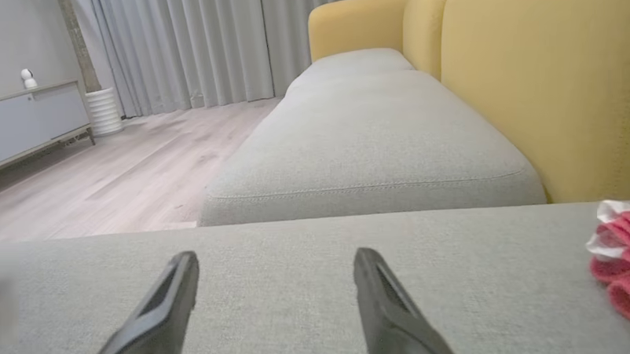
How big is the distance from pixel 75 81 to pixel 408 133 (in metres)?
3.022

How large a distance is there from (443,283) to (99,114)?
359.2cm

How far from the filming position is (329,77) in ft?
5.788

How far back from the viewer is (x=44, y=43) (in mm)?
3069

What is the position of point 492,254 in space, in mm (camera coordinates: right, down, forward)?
(143, 63, 322)

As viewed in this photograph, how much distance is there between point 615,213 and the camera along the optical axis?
0.863ft

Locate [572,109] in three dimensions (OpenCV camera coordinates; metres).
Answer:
(0.352, -0.090, 0.584)

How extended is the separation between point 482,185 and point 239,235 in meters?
0.379

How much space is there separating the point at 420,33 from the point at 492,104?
1.013m

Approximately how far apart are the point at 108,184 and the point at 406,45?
1831 mm

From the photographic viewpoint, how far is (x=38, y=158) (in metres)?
2.822

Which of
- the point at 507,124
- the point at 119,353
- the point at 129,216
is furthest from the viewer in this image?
the point at 129,216

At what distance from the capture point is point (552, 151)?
62.5 centimetres

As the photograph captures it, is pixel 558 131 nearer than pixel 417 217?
No

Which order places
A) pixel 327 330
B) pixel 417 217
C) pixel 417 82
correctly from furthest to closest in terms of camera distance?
pixel 417 82 → pixel 417 217 → pixel 327 330

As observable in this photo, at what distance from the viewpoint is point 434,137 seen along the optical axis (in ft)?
2.342

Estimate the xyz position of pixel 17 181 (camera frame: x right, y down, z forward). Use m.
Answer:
(-1.896, 0.014, 2.275)

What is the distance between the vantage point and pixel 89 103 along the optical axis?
3147 mm

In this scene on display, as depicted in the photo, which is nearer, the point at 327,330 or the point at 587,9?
the point at 327,330

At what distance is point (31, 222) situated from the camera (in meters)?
1.579

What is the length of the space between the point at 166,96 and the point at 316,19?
1925 millimetres

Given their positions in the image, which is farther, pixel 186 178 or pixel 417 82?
pixel 186 178

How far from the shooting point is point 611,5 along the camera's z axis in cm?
50.7
